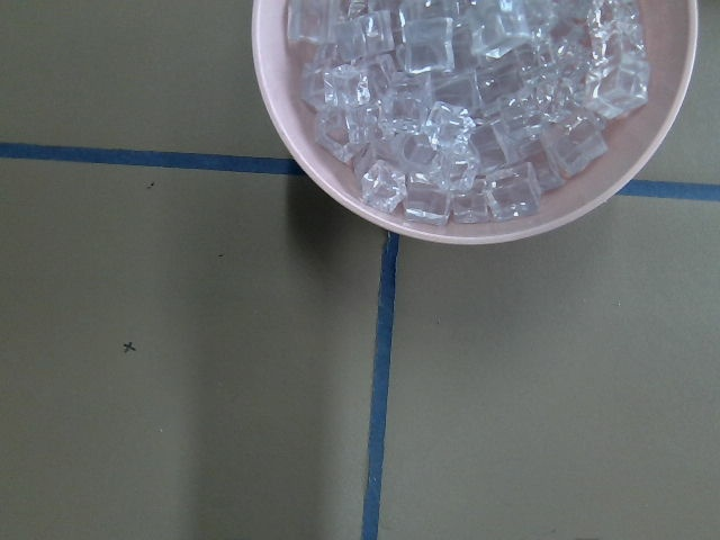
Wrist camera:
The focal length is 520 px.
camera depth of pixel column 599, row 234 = 33.1 cm.
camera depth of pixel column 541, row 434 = 33.2 cm.
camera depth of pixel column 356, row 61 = 27.8 cm.
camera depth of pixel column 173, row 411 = 34.5 cm.
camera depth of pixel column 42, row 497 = 34.9 cm.
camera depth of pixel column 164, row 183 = 34.6 cm.
